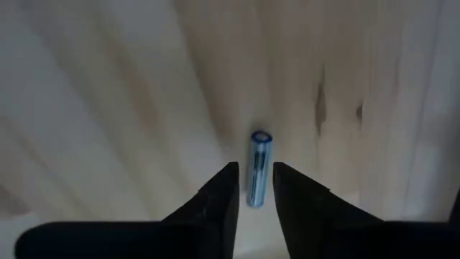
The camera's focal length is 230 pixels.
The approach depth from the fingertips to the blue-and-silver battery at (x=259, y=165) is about 1.0cm.
